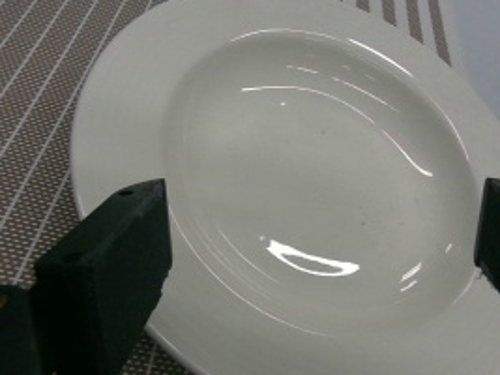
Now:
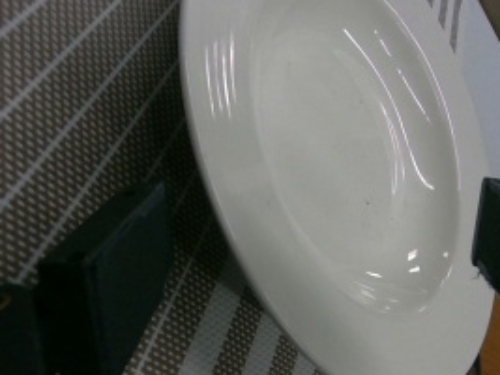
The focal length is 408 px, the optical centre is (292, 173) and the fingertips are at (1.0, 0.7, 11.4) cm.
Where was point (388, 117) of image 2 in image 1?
[362, 126]
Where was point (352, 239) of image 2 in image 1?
[359, 263]
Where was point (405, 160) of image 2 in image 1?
[398, 158]
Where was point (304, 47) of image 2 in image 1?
[240, 119]
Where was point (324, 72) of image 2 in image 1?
[272, 127]
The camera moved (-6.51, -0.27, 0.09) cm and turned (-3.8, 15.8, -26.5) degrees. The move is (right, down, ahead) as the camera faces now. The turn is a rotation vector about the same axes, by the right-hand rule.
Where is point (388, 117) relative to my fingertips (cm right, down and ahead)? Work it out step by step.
Same point in image 1: (362, 126)
Lens distortion: small
With the camera's turn undone = (362, 126) rotated by (3.8, -15.8, 26.5) degrees = (272, 111)
Disparity in x = 272 - 388 = -116 px
Pixels from centre = 272 - 292 = -20 px
Depth = (focal length · move right - pixels from centre · move ahead) / disparity = (408 · (-6.51) - (-20) · 0.09) / (-116) = (-2656.08 - (-1.8)) / (-116) = -2654.28 / (-116) = 22.9 cm
Right of the camera = (x - centre x) · depth / focal length = (388 - 292) · 22.9 / 408 = 5.4 cm
Down from the camera = (y - centre y) · depth / focal length = (117 - 173) · 22.9 / 408 = -3.1 cm
Offset = (right, down, depth) - fingertips = (5.4, -3.1, 22.9) - (1.0, 0.7, 11.4) = (4.4, -3.8, 11.5) cm
Would the fingertips close on that exact spot? no
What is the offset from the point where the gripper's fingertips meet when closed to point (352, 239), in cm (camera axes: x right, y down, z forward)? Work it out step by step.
Same point in image 1: (359, 263)
Lens distortion: small
With the camera's turn undone = (359, 263) rotated by (3.8, -15.8, 26.5) degrees = (209, 231)
Disparity in x = 209 - 352 = -143 px
Pixels from centre = 209 - 292 = -83 px
Depth = (focal length · move right - pixels from centre · move ahead) / disparity = (408 · (-6.51) - (-83) · 0.09) / (-143) = (-2656.08 - (-7.47)) / (-143) = -2648.61 / (-143) = 18.5 cm
Right of the camera = (x - centre x) · depth / focal length = (352 - 292) · 18.5 / 408 = 2.7 cm
Down from the camera = (y - centre y) · depth / focal length = (239 - 173) · 18.5 / 408 = 3.0 cm
Offset = (right, down, depth) - fingertips = (2.7, 3.0, 18.5) - (1.0, 0.7, 11.4) = (1.7, 2.3, 7.1) cm
Would the fingertips close on that exact spot? no
